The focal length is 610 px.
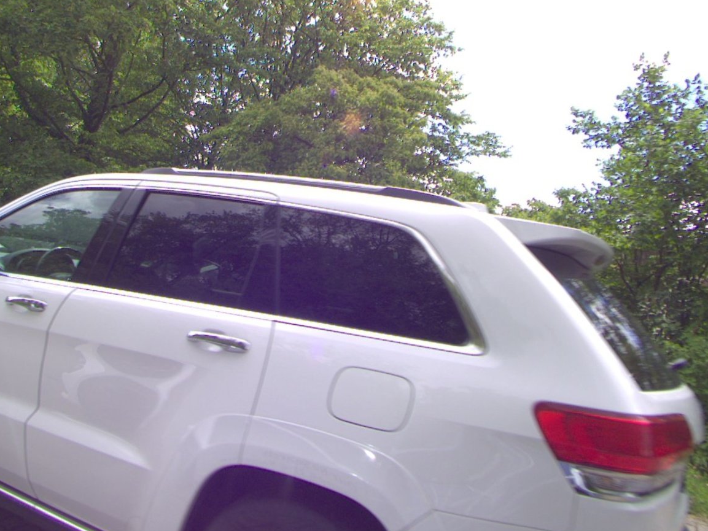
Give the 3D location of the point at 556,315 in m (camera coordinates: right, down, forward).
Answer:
(0.52, 0.13, 1.63)

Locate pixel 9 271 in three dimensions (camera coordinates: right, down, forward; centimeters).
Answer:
(-151, 2, 255)

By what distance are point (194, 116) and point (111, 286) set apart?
42.3ft

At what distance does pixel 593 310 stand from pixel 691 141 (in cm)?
622

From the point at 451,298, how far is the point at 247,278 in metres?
0.68

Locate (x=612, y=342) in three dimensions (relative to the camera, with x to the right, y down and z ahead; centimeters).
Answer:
(69, 20, 170)

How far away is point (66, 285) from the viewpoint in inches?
89.4

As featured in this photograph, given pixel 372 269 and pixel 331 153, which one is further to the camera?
pixel 331 153

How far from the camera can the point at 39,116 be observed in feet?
45.6

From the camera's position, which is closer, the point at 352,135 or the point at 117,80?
the point at 352,135

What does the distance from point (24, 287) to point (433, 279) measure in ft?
5.48

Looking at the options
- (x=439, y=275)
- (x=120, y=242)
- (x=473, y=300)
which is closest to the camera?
(x=473, y=300)

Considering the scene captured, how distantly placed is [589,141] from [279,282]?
8.46 meters

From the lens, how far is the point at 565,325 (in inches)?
66.8

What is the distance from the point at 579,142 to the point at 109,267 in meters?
8.58

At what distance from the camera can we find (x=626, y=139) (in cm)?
875

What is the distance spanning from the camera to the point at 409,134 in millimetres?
9180

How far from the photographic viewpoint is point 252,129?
10.1 metres

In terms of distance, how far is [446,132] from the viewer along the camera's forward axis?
40.8 ft

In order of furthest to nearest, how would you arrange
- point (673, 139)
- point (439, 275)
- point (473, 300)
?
point (673, 139), point (439, 275), point (473, 300)

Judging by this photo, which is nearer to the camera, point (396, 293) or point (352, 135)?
point (396, 293)

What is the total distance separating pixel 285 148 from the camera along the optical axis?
38.1ft

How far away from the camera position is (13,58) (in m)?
12.5
